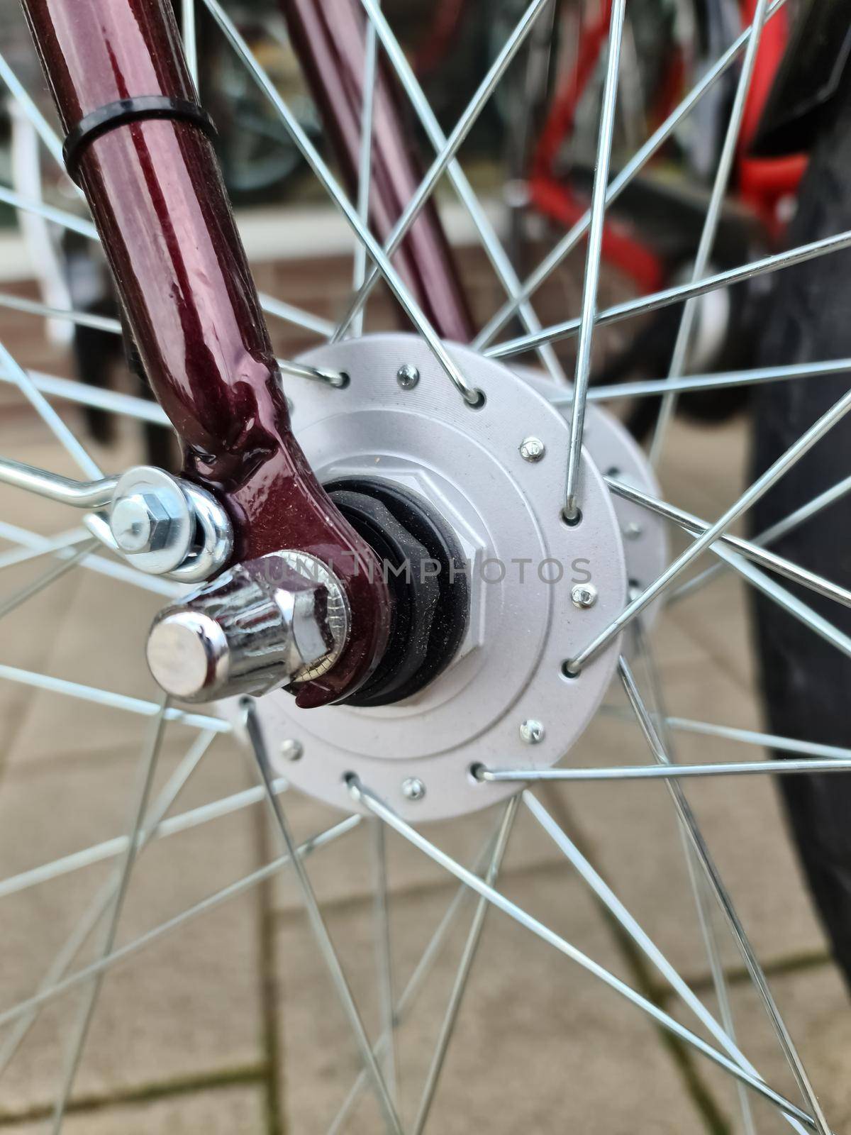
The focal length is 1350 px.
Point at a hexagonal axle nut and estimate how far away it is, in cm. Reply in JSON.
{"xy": [249, 631], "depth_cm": 19.1}
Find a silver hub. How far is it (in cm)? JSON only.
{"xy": [496, 577], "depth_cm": 22.5}
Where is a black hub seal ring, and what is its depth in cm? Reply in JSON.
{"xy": [444, 599], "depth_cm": 22.4}
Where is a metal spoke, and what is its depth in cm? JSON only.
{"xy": [567, 947], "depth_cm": 22.4}
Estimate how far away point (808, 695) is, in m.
0.263
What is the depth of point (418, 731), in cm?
23.4
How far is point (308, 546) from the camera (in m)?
0.205
